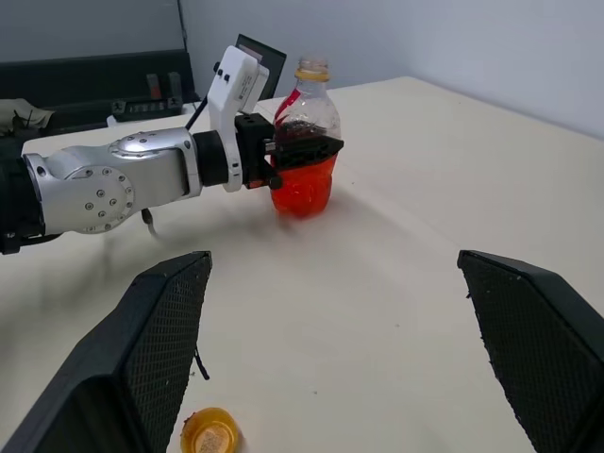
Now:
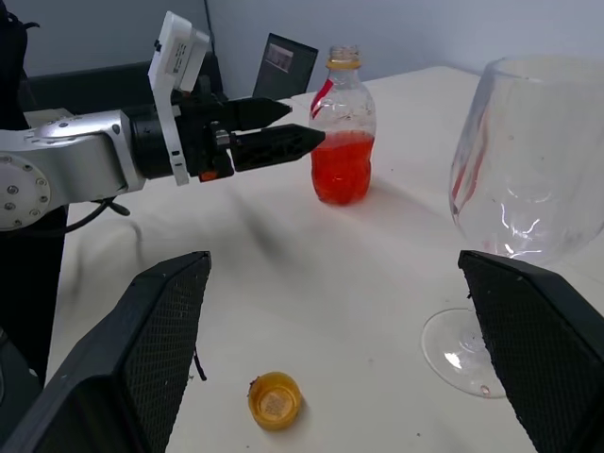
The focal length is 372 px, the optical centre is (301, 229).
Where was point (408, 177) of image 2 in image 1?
[369, 192]
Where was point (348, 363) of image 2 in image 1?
[295, 394]
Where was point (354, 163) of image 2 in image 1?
[313, 177]
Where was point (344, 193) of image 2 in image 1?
[303, 207]
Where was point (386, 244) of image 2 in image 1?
[342, 263]
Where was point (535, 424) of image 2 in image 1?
on the gripper
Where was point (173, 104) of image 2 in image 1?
moved
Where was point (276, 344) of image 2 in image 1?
[220, 372]
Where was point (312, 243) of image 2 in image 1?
[267, 260]
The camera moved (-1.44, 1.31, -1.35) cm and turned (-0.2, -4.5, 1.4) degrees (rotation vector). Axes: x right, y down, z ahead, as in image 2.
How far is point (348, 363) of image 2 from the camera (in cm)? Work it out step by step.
In image 1: (295, 394)
Lens distortion: small
With the camera's turn undone = (295, 394) rotated by (0.2, 4.5, -1.4) degrees = (328, 393)
Shift in y = 393 - 363 = 30 px
Pixels from centre = 393 - 229 = 164 px
Depth = (focal length * move down - pixels from centre * move ahead) / shift = (372 * 1.31 - 164 * (-1.35)) / 30 = (487.32 - (-221.4)) / 30 = 708.72 / 30 = 23.6 cm
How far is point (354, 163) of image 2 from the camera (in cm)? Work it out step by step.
In image 1: (313, 177)
Lens distortion: small
With the camera's turn undone = (313, 177) rotated by (0.2, 4.5, -1.4) degrees = (341, 175)
Shift in x = 341 - 354 = -13 px
Pixels from centre = 341 - 301 = 40 px
Depth = (focal length * move right - pixels from centre * move ahead) / shift = (372 * (-1.44) - 40 * (-1.35)) / (-13) = (-535.68 - (-54)) / (-13) = -481.68 / (-13) = 37.1 cm
